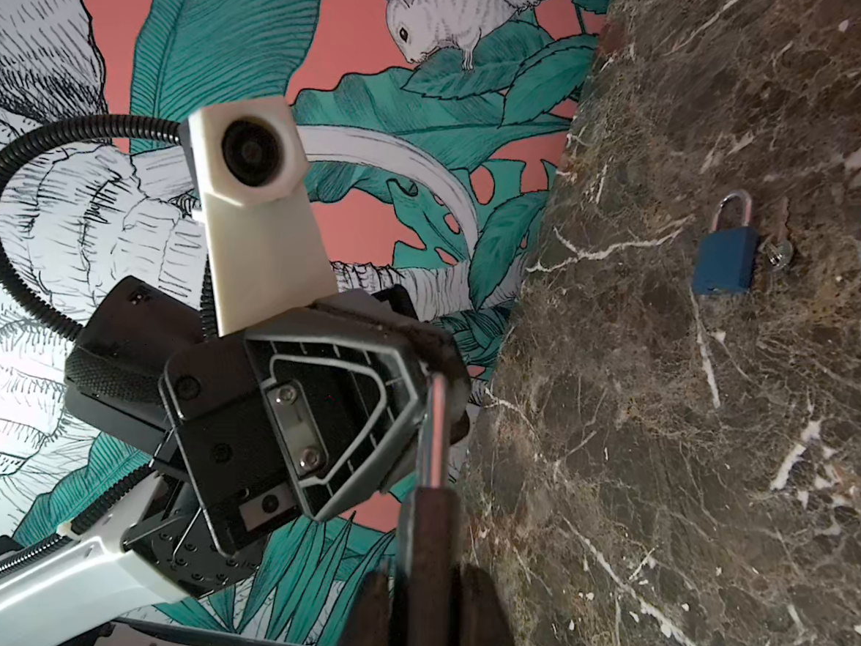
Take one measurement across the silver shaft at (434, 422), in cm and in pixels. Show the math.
True size ≈ 2.4 cm
Endpoints: (429, 487), (439, 372)
Size in pixels = √((439 − 429)² + (487 − 372)²) = 115 px
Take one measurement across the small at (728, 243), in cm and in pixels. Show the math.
True size ≈ 6.6 cm
Endpoints: (719, 293), (739, 189)
Size in pixels = √((739 − 719)² + (293 − 189)²) = 106 px
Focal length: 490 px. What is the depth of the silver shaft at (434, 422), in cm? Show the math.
Depth = focal length × true size / size in pixels = 490 × 2.4 / 115 = 10.2 cm
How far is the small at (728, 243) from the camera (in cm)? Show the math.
Depth = focal length × true size / size in pixels = 490 × 6.6 / 106 = 30.5 cm
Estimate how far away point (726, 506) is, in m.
0.271
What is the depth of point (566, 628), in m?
0.377
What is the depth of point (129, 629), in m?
0.403
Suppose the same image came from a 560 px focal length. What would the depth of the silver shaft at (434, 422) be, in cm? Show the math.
Depth = focal length × true size / size in pixels = 560 × 2.4 / 115 = 11.7 cm
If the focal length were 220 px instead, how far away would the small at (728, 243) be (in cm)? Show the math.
Depth = focal length × true size / size in pixels = 220 × 6.6 / 106 = 13.7 cm
